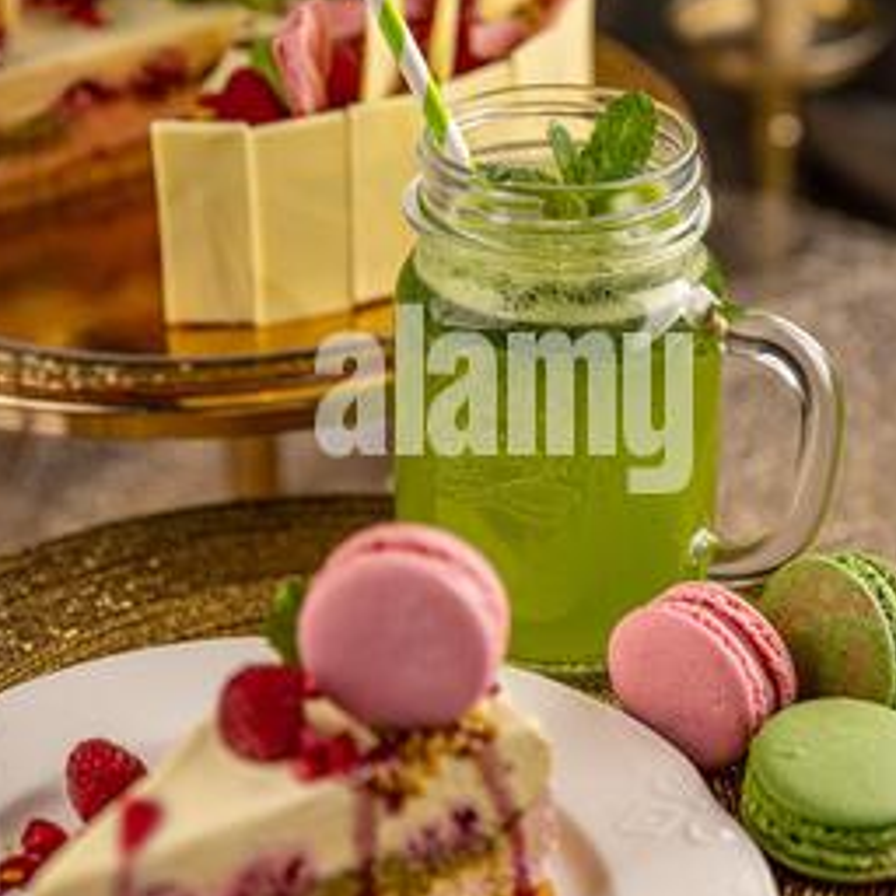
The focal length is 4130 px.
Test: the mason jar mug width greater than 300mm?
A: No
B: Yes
A: No
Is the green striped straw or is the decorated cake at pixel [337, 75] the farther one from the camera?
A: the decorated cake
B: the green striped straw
A: the decorated cake
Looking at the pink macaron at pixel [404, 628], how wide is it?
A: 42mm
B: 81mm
A: 42mm
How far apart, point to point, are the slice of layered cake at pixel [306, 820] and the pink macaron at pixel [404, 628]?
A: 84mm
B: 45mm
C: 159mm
B: 45mm
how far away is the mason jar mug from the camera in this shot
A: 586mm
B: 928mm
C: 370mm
B: 928mm
